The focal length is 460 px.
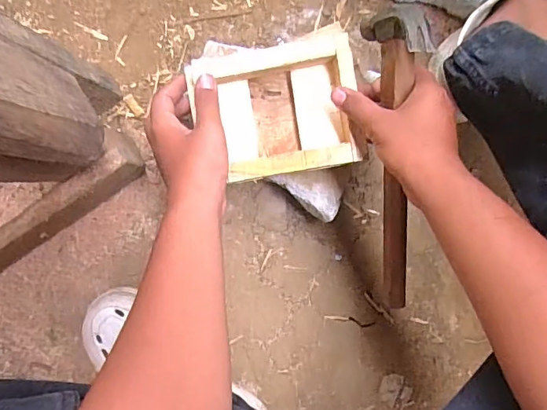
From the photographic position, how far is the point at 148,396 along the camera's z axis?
252 millimetres

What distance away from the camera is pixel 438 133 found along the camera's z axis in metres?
0.375

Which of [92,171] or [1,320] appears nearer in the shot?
[92,171]

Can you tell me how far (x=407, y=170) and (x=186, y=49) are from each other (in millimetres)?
352

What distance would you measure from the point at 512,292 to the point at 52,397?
0.277m

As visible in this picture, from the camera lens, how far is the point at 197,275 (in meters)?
0.323

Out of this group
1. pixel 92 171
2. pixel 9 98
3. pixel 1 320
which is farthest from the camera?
pixel 1 320

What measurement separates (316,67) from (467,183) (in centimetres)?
20.2

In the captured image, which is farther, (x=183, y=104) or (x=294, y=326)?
(x=294, y=326)

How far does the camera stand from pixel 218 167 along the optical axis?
394 millimetres

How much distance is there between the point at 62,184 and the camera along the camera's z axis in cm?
47.2

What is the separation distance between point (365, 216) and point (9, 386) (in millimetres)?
432

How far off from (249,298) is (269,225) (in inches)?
3.86

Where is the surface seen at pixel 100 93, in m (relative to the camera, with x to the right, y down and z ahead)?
(-0.181, -0.117, 0.480)

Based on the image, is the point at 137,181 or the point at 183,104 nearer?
the point at 183,104

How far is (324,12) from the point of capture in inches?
23.12

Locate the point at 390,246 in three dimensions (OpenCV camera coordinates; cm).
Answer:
(11.5, 4.1, 45.2)

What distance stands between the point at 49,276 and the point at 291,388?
340mm

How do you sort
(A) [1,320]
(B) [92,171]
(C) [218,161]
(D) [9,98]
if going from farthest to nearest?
(A) [1,320], (B) [92,171], (C) [218,161], (D) [9,98]

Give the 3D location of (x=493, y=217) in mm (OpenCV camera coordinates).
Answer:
(152, 8, 320)

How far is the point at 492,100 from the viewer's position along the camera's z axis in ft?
1.435

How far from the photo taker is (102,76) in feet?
1.591

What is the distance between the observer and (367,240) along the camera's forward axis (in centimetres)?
59.1
